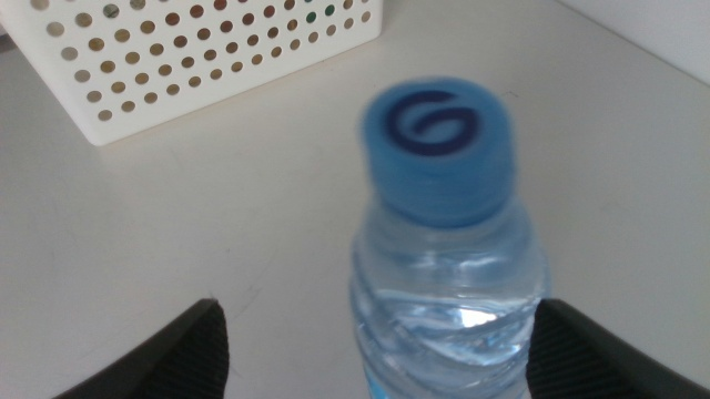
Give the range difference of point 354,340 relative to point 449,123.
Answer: -10.0 centimeters
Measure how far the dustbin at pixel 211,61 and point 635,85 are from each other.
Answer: 30.4 centimeters
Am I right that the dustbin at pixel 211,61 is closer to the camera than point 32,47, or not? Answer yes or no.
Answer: no
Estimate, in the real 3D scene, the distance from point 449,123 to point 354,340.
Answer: 17.3 centimeters
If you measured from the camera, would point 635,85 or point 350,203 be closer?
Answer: point 350,203
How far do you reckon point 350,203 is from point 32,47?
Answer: 19.4 centimeters
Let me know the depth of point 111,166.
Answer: 34.5 centimeters
